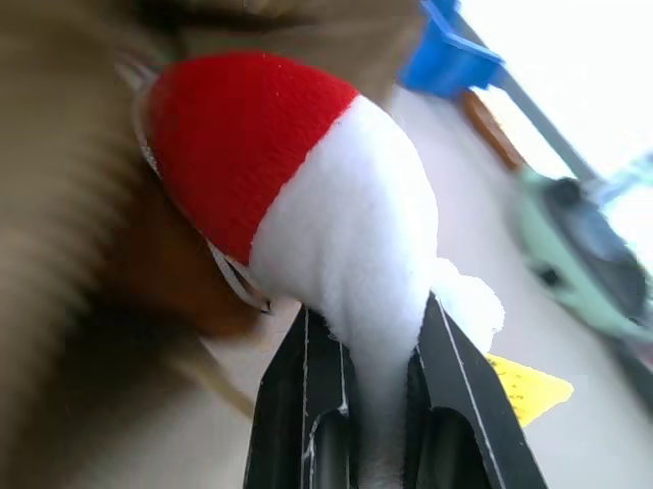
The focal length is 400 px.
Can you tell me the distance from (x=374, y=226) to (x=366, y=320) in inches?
0.58

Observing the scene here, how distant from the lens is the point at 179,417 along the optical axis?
0.153 metres

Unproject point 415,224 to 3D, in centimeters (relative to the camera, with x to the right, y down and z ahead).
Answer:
(1.5, -0.3, 6.3)

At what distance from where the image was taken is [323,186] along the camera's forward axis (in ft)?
0.215

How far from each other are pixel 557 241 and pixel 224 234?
40.3 centimetres

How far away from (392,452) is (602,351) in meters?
0.414

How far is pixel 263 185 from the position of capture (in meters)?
0.070

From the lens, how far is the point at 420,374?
0.061 m

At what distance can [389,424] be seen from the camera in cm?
6.5

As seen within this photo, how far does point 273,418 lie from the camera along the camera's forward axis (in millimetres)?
59

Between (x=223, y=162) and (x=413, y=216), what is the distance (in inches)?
1.41

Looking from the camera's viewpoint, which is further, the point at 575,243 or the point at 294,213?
the point at 575,243

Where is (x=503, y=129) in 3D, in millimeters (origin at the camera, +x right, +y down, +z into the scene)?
(228, -143, 500)

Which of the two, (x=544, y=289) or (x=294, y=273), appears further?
(x=544, y=289)

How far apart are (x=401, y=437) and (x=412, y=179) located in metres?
0.043

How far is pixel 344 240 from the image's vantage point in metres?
0.064

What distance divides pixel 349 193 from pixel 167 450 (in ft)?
0.431

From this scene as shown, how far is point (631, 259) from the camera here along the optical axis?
435 millimetres

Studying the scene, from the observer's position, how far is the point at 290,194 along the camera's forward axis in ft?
0.222

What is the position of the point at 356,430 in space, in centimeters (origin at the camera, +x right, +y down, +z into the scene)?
(0.6, 3.1, 6.6)
